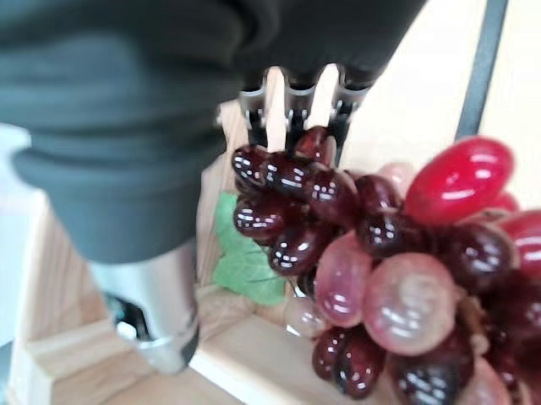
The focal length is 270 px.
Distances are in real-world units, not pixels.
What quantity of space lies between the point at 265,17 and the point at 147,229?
1.96 inches

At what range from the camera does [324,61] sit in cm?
7.5

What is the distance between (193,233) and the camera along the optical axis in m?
0.07

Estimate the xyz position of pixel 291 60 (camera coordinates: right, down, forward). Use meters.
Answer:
(0.009, -0.041, 0.071)

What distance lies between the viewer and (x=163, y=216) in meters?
0.06

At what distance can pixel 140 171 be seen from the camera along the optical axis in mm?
52

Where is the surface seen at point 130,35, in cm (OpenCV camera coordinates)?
(-1.8, -2.6, 3.9)

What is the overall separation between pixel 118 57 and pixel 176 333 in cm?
6.8

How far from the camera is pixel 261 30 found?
5.5 centimetres

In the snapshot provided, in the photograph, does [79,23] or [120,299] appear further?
[120,299]

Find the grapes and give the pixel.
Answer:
(372,278)

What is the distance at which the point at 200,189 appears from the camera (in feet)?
0.22

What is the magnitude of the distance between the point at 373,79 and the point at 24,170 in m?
0.11

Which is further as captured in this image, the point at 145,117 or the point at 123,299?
the point at 123,299

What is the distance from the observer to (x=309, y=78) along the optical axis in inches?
4.25

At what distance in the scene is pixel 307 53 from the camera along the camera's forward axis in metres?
0.07

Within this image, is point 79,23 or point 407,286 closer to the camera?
point 79,23

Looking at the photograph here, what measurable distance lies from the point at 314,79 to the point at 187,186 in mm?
81
